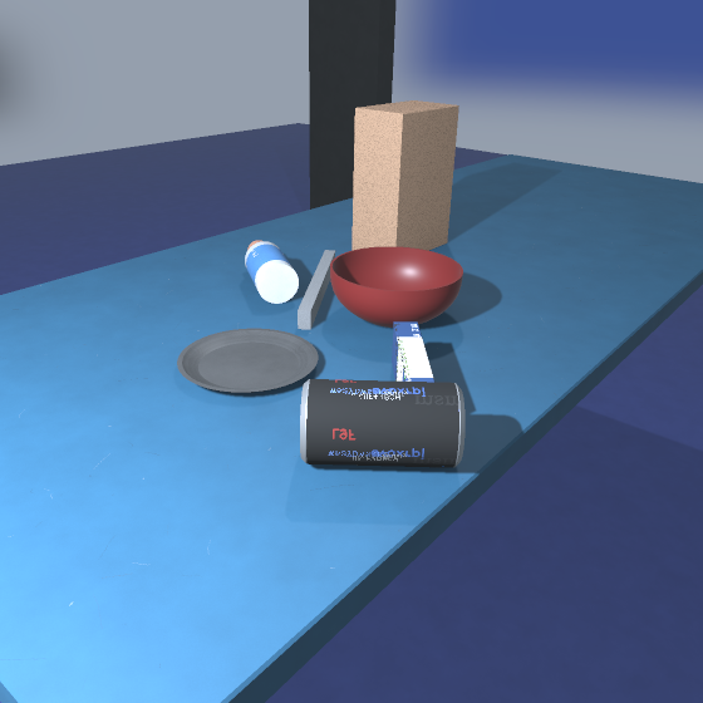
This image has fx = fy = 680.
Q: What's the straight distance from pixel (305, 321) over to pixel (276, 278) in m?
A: 0.086m
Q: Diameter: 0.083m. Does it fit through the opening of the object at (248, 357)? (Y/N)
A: Y
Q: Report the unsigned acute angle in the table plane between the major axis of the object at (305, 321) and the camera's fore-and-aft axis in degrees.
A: 5°
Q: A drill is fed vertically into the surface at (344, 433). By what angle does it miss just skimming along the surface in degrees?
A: 17°
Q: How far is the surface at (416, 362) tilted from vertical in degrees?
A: 90°
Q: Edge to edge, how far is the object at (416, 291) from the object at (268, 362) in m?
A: 0.067m
